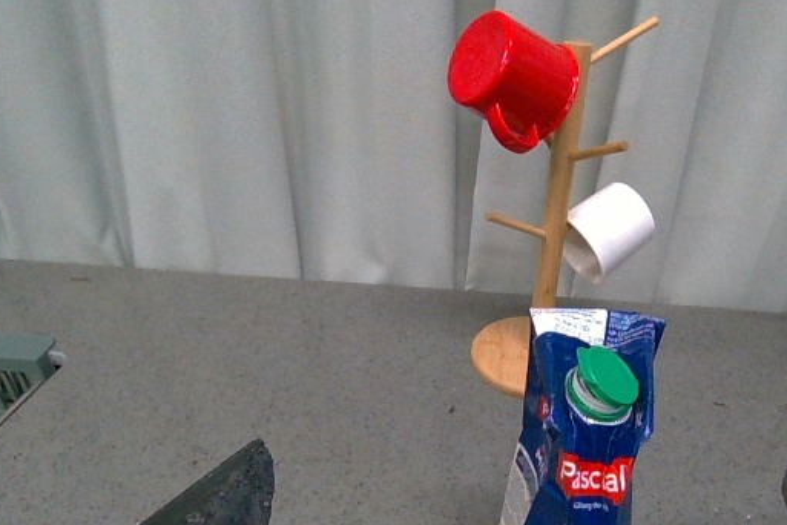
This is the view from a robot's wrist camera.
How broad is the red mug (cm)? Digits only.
9.2
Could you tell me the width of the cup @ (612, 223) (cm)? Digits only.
8.5
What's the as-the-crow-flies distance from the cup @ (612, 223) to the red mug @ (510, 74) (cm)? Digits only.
17.0
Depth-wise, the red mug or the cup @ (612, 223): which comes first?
red mug
